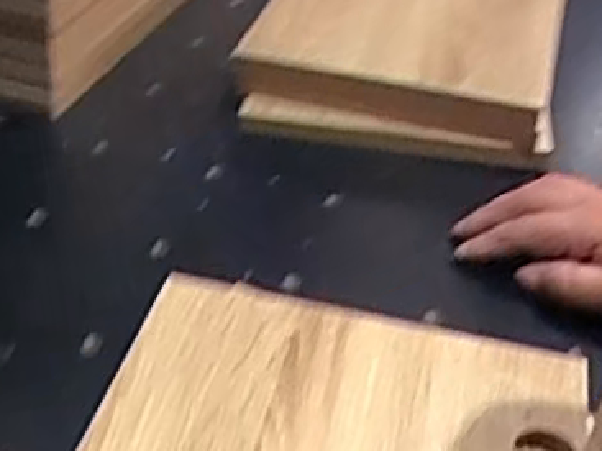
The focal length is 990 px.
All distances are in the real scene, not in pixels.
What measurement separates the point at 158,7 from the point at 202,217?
243mm

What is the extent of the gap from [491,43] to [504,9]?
0.070 meters

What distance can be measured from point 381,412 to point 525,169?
26.3 cm

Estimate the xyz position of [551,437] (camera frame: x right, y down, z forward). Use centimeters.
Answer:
(10.4, 8.8, 41.9)

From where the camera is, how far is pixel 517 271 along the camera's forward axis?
0.533 m

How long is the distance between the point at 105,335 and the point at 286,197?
15.6cm

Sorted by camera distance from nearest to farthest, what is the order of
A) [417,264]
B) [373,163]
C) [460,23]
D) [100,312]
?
1. [100,312]
2. [417,264]
3. [373,163]
4. [460,23]

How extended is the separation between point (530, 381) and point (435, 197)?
18.2 centimetres

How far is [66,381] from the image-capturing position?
1.493ft

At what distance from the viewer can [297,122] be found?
630mm

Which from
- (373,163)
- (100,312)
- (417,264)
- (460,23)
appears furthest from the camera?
(460,23)

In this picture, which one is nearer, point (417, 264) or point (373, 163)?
point (417, 264)

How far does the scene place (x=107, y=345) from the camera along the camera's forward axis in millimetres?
476

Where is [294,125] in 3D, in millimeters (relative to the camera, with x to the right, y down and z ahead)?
(-4, -63, 630)

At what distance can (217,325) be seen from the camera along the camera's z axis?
0.452m

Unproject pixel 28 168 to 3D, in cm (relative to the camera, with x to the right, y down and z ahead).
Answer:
(-16.0, -3.4, 57.8)

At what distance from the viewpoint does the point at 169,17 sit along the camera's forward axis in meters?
0.765

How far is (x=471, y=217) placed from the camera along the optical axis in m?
0.559

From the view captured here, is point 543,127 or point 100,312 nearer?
point 100,312

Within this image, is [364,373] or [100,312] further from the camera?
[100,312]

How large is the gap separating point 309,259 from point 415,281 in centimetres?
5.9

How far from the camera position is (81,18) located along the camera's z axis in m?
0.635

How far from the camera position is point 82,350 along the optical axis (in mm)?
472
